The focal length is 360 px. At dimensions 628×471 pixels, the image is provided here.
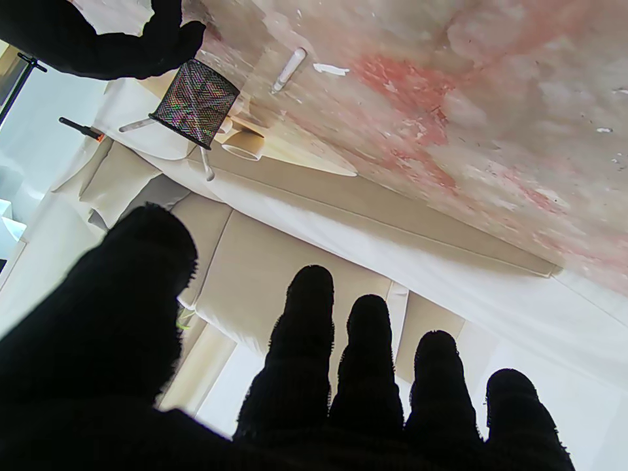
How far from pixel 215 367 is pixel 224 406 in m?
0.071

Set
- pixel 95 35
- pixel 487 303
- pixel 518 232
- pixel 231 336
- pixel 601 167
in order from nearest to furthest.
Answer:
1. pixel 601 167
2. pixel 95 35
3. pixel 518 232
4. pixel 487 303
5. pixel 231 336

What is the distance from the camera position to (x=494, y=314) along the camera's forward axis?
48.3cm

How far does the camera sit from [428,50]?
176 millimetres

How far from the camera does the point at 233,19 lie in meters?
0.283

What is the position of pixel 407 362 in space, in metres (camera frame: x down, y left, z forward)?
(0.190, -0.140, 0.519)

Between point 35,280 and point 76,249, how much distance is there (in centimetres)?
12.7

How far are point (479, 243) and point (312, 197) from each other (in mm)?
302

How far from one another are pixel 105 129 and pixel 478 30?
0.972 metres

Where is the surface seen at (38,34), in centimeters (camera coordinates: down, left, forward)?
(-13.3, 18.2, 25.5)

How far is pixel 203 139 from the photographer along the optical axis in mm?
548

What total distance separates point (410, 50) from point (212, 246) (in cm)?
65.4

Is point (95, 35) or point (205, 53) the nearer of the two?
point (95, 35)

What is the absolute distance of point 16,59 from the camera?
1243 mm

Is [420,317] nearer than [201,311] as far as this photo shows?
Yes

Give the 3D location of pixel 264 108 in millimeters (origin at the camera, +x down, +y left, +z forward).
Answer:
(-184, 69, 530)

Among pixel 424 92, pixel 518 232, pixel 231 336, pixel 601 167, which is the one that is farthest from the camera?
pixel 231 336

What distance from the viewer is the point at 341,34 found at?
213mm

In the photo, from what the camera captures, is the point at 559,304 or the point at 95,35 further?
the point at 559,304

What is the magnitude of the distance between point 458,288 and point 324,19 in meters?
0.422

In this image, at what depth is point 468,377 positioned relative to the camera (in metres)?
0.476

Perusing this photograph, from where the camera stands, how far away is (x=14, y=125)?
1535mm

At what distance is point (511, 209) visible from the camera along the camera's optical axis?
1.114 feet
